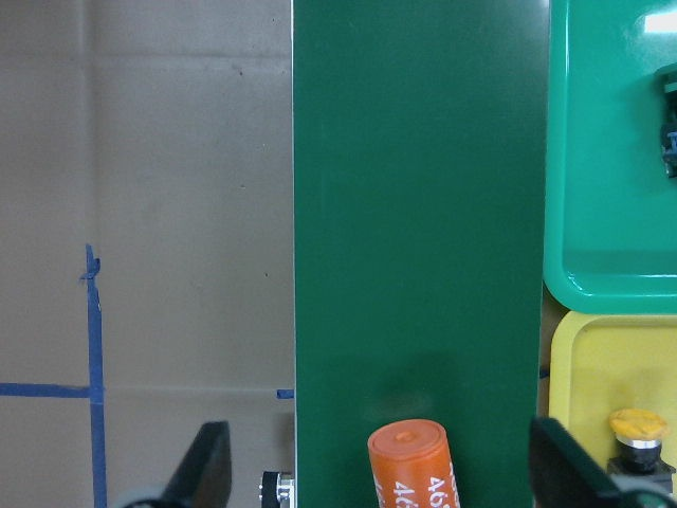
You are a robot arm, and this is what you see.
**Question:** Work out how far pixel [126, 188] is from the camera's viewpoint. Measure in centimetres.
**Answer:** The depth is 36.0 centimetres.

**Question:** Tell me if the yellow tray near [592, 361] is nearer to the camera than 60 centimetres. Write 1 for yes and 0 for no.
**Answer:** 1

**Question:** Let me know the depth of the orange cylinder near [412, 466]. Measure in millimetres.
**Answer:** 256 millimetres, roughly.

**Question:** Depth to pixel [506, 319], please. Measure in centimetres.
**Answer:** Close to 29.3 centimetres.

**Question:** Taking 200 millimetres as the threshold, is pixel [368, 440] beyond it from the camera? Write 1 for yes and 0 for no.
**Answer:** 1

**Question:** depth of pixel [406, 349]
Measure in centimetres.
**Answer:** 29.4 centimetres or so.

